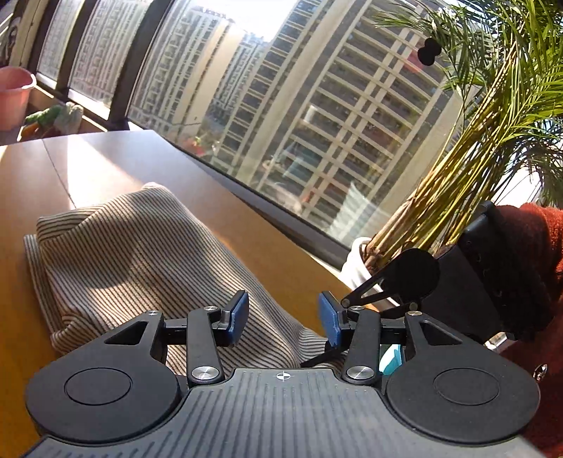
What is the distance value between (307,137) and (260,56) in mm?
404

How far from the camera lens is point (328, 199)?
1121 millimetres

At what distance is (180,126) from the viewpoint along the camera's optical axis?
43.76 inches

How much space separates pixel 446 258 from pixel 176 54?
1.314 m

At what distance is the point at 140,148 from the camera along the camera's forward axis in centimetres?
41.1

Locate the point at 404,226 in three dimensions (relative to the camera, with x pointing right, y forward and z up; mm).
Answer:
(343, 681, 25)

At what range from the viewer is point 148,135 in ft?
1.541

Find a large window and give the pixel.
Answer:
[281,105]

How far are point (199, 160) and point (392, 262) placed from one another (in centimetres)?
114.9

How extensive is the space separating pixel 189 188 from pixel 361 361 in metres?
0.378

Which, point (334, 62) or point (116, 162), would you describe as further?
point (334, 62)

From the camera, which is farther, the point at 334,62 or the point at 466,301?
the point at 334,62

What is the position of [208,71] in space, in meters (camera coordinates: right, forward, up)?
(-0.319, 0.969, 0.719)

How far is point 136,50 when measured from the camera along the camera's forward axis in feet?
2.922

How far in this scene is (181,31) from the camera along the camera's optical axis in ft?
2.916

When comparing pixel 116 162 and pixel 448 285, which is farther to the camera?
pixel 116 162

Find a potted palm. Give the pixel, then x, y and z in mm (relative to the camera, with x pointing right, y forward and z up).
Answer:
(475,148), at (486, 500, 216)

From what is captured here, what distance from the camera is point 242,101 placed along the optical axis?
1.009 metres

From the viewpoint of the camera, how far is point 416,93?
32.95 inches
